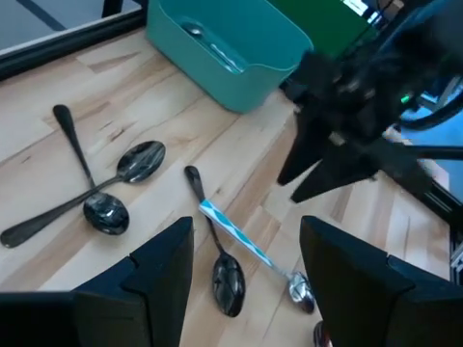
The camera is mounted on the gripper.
Input: how far ahead of the gripper tips is the dark spoon at (x=140, y=163) along its axis
Report lengths in centimeters.
Output: Roughly 27.2 cm.
Input: Quick one: lateral offset from the jaws to the dark spoon at (x=140, y=163), in centimeters?
Output: Just about 10.9 cm to the left.
